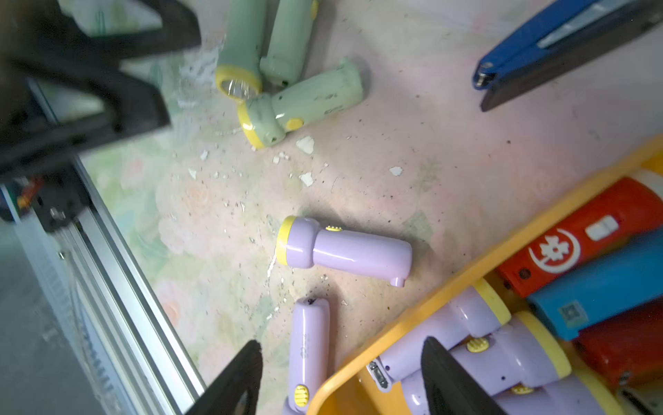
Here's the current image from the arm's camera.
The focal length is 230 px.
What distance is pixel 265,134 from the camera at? 22.8cm or so.
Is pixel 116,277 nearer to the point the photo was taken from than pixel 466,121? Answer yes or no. No
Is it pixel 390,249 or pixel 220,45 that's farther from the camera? Pixel 220,45 is farther.
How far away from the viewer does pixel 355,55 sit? 25.3cm.
